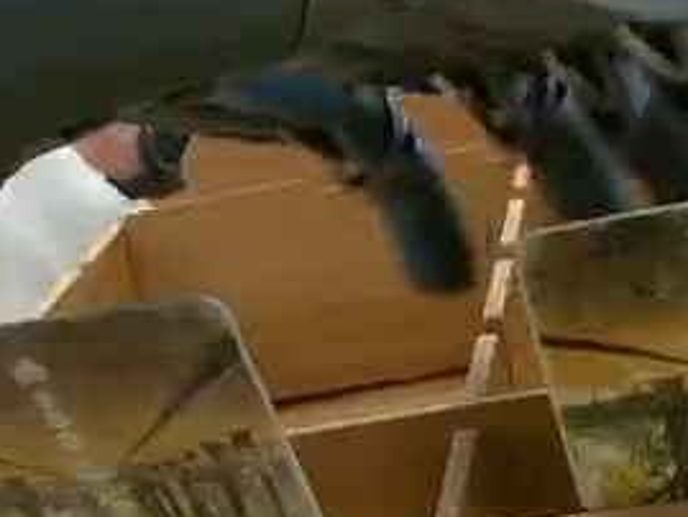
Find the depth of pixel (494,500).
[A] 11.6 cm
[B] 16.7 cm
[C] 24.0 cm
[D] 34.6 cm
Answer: B
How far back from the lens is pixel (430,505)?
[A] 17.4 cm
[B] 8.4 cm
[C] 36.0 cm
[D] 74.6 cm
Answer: A
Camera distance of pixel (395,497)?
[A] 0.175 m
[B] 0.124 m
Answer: A
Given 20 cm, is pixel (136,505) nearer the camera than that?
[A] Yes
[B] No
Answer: A
